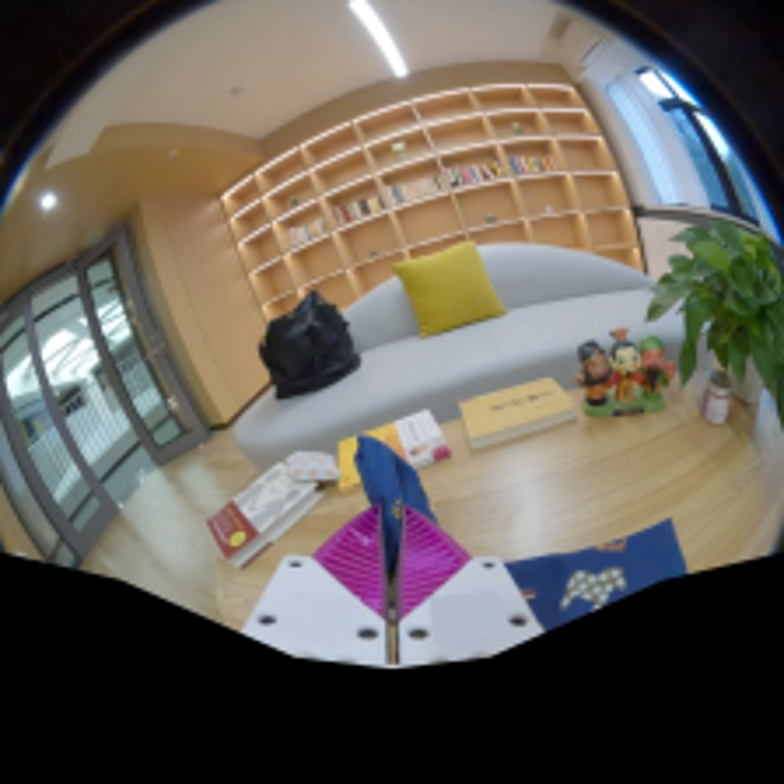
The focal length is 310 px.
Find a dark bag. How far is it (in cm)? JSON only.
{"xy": [313, 348], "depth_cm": 110.9}
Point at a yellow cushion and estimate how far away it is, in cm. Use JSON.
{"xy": [446, 288], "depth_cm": 128.3}
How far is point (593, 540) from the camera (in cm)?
27.0
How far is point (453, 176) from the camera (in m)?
2.195
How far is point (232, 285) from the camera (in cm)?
250.9
